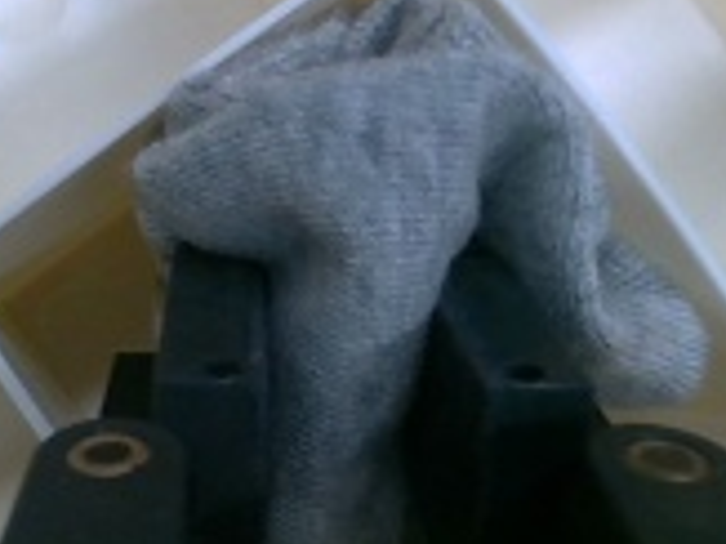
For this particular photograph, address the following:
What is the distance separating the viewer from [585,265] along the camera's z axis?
0.283 ft

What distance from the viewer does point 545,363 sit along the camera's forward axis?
78mm

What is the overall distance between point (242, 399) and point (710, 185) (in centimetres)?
10.5

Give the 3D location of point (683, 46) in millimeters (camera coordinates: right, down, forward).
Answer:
(49, -35, 155)

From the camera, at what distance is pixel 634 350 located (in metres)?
0.09

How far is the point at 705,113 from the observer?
0.15 metres

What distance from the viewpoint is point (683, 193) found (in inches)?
5.99

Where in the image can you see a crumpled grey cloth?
(407, 162)

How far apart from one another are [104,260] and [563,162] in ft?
0.22

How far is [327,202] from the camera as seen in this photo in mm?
77

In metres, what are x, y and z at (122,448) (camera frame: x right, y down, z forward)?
(-0.018, 0.013, 0.070)

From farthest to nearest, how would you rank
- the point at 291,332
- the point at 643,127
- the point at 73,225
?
the point at 643,127
the point at 73,225
the point at 291,332

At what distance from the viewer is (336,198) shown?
0.08m

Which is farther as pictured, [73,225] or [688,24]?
[688,24]

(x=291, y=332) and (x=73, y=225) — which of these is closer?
(x=291, y=332)

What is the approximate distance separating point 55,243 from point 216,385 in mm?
49

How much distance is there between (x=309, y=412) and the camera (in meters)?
0.08
